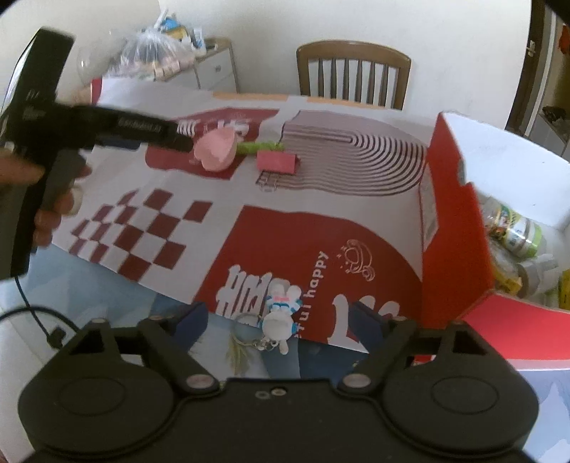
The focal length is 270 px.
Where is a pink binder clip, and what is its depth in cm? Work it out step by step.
Pixel: (270, 161)
Endpoints: (256, 159), (298, 164)
Apparent size = √((298 − 256)² + (164 − 159)²) = 42 px
Actual size ≈ 5.4 cm
Distance from the camera = focal length × actual size / apparent size = 270 × 5.4 / 42 = 34.7 cm
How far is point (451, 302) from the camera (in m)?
0.144
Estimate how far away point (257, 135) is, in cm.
38.6
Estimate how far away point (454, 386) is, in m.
0.047
